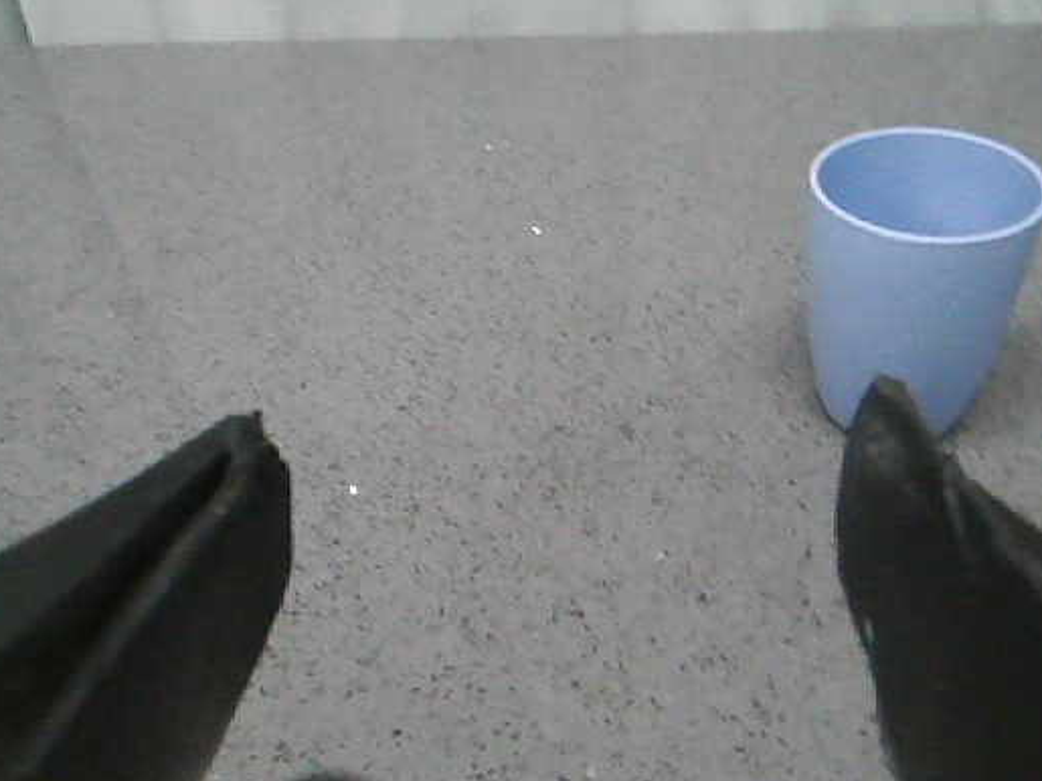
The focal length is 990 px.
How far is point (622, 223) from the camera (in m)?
0.528
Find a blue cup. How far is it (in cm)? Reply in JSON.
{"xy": [925, 215], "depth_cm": 38.4}
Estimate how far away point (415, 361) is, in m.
0.442
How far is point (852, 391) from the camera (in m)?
0.369
